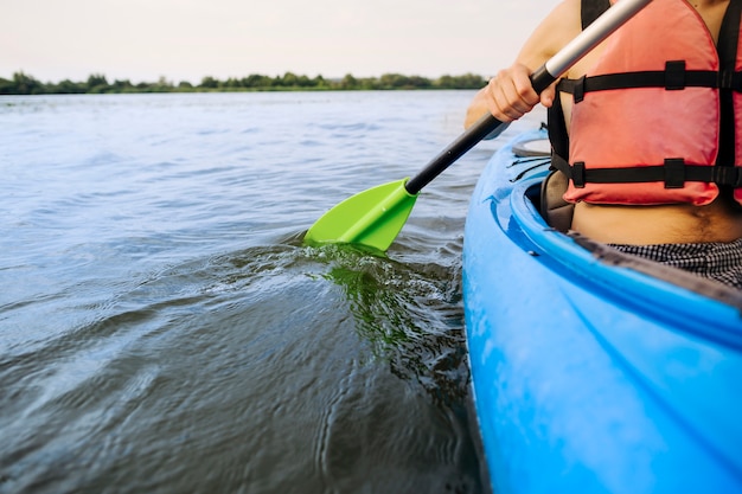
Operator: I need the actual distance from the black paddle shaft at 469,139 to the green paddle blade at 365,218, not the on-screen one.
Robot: 32.4 cm
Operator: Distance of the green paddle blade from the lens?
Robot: 102.9 cm
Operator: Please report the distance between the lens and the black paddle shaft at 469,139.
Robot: 74.5 cm
